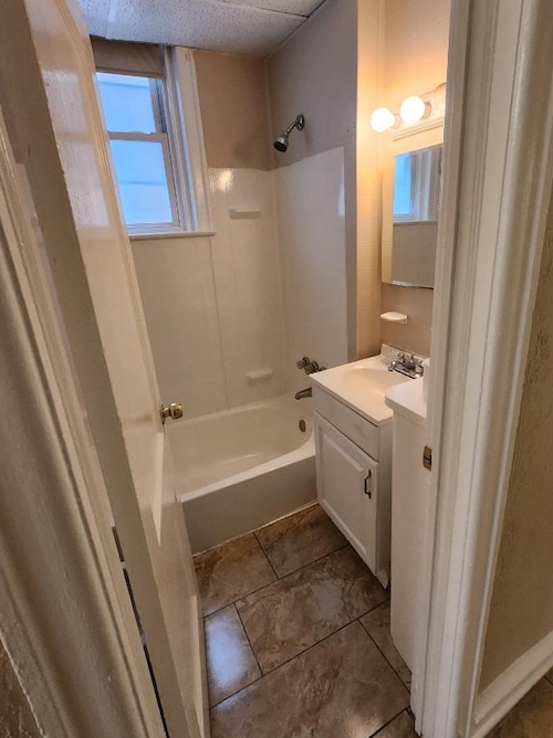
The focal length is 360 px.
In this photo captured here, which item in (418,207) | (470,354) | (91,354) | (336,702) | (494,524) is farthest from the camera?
(418,207)

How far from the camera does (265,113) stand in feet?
6.72

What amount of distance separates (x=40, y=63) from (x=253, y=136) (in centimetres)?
202

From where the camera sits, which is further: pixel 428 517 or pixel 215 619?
pixel 215 619

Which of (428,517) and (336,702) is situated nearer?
(428,517)

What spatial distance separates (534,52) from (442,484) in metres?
0.73

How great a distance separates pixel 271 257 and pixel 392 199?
3.17 ft

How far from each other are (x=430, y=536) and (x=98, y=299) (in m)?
0.82

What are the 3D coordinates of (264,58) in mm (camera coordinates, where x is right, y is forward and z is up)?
(-63, 1929, 1775)

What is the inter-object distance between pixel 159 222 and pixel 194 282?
438 mm

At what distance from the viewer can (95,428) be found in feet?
1.64

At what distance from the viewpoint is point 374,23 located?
134cm

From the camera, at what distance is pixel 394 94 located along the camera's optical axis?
55.2 inches

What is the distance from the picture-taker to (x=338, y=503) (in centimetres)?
157

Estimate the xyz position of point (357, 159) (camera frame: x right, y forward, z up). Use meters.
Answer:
(0.36, 1.49, 0.92)

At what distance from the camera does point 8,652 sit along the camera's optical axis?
34 centimetres

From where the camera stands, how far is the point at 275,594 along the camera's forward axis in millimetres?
1501

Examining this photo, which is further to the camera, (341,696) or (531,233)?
(341,696)

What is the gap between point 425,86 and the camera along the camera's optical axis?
1.27 m

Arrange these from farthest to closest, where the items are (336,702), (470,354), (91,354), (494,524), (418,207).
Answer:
(418,207), (336,702), (494,524), (470,354), (91,354)

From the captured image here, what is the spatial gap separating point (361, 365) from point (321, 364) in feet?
1.62

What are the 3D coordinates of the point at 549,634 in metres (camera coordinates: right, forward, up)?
(0.86, 1.15, -0.83)

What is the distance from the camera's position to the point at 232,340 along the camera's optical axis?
94.3 inches
